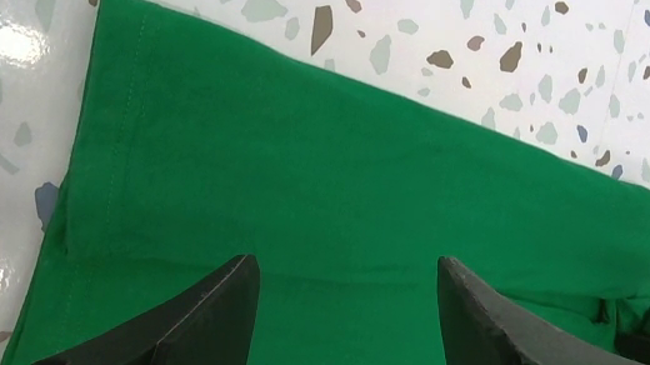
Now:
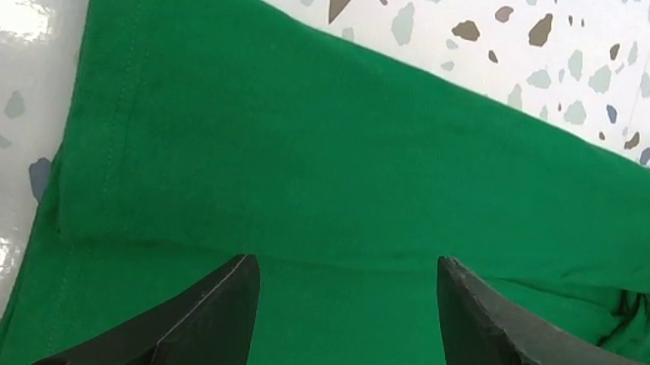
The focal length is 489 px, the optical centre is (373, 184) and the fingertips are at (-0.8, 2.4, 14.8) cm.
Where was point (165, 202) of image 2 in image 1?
[163, 223]
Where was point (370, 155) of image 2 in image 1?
[354, 175]
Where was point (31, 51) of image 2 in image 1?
[39, 87]
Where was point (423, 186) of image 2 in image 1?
[405, 203]
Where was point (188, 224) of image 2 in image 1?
[184, 243]
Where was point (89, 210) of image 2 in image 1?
[94, 231]
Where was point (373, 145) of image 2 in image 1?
[356, 166]
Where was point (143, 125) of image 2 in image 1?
[142, 153]
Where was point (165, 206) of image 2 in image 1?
[163, 227]
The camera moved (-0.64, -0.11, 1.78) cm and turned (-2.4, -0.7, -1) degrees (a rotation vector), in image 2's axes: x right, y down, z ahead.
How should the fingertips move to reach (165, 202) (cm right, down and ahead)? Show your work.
In image 1: (163, 223)
Lens distortion: small
With the camera's turn undone = (163, 223) rotated by (2.4, 0.7, 1) degrees = (170, 199)
Shift in x = 170 - 165 = 5 px, too small to triangulate
Estimated depth ≈ 20.0 cm
Right of the camera = (x - centre x) * depth / focal length = (165 - 373) * 20.0 / 489 = -8.5 cm
Down from the camera = (y - centre y) * depth / focal length = (202 - 184) * 20.0 / 489 = 0.7 cm
Offset = (right, down, depth) - fingertips = (-8.5, 0.7, 20.0) - (-0.8, 2.4, 14.8) = (-7.7, -1.7, 5.2) cm
Is that point where the fingertips would close? no
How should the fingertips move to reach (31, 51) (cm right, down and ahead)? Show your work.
In image 1: (39, 87)
Lens distortion: small
With the camera's turn undone = (39, 87) rotated by (2.4, 0.7, 1) degrees = (47, 61)
Shift in x = 47 - 31 = 16 px
Pixels from centre = 47 - 373 = -326 px
Depth = (focal length * move right - pixels from centre * move ahead) / shift = (489 * (-0.64) - (-326) * 1.78) / 16 = (-312.96 - (-580.28)) / 16 = 267.32 / 16 = 16.7 cm
Right of the camera = (x - centre x) * depth / focal length = (31 - 373) * 16.7 / 489 = -11.7 cm
Down from the camera = (y - centre y) * depth / focal length = (51 - 184) * 16.7 / 489 = -4.5 cm
Offset = (right, down, depth) - fingertips = (-11.7, -4.5, 16.7) - (-0.8, 2.4, 14.8) = (-10.9, -6.9, 1.9) cm
Is that point where the fingertips would close? no
